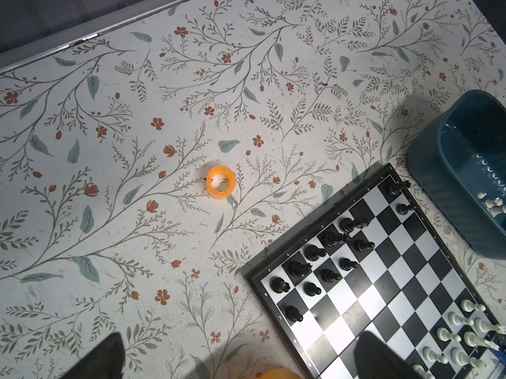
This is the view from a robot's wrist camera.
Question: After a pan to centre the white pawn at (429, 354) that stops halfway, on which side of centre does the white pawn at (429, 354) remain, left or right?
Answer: Right

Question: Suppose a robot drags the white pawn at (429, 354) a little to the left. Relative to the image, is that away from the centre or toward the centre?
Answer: Toward the centre

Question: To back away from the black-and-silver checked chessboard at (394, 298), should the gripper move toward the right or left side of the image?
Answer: Left

